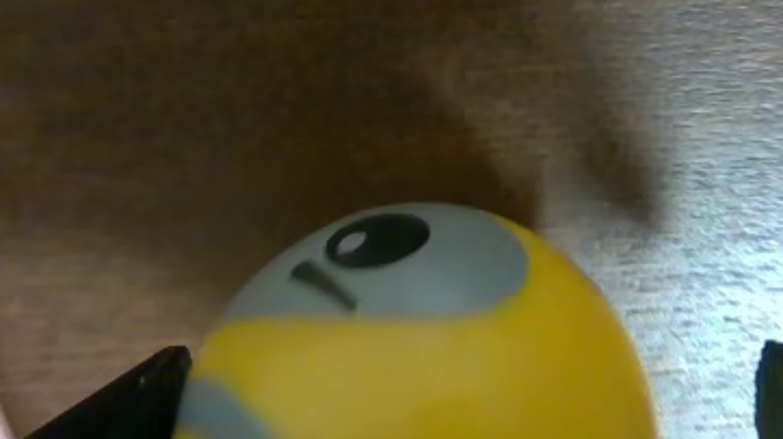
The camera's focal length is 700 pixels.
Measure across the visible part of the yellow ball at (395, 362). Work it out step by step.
Real size ≈ 4.9 cm
Edge pixels: (195, 362), (636, 362)
Size in pixels = 636 − 195 = 441 px
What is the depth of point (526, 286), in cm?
7.8
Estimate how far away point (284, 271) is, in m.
0.081
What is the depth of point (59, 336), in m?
0.120
